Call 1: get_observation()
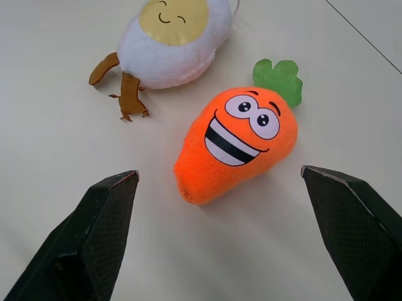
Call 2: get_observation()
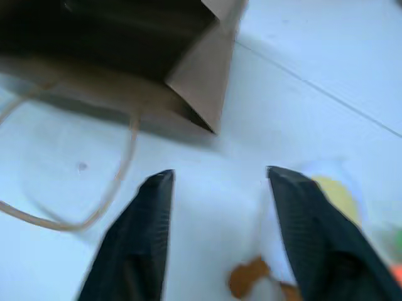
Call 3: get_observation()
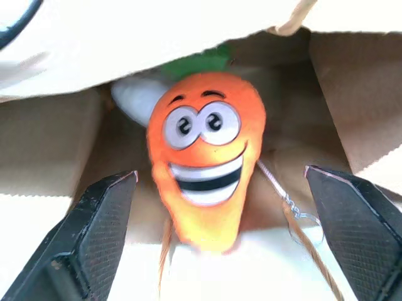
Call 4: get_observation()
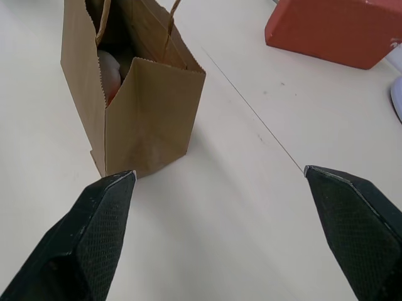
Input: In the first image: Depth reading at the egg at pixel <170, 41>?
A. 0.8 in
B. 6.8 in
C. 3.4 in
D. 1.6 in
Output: B.
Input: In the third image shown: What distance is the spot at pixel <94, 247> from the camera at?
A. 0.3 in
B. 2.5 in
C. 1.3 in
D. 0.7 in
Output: B.
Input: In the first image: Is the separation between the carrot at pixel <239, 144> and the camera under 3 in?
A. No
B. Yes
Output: A.
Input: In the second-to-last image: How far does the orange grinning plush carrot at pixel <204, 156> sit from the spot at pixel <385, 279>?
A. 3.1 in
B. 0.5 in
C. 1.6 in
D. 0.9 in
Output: A.
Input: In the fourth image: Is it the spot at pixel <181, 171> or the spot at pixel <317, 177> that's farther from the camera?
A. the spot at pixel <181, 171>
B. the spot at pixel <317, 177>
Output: A.
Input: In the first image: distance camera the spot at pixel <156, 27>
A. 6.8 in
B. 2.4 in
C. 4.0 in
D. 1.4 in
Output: A.
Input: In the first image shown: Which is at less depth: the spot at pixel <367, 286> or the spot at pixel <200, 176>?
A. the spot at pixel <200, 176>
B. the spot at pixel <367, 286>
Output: B.
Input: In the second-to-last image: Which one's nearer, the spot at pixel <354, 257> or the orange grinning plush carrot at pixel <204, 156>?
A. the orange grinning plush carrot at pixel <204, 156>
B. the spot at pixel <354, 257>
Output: B.
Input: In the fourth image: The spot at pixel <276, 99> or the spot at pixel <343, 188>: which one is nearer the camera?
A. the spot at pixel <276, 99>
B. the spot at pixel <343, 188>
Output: B.
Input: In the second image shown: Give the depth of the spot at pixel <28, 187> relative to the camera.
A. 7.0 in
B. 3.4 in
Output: A.
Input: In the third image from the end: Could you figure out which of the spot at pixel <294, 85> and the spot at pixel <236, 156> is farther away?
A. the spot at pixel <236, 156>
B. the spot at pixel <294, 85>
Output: B.
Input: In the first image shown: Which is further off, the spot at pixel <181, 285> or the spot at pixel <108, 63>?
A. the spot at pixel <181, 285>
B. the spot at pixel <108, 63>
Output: B.
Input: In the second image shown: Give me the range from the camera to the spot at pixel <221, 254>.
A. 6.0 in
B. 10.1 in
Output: A.
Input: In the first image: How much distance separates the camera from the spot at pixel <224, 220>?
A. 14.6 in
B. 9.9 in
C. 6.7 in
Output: C.
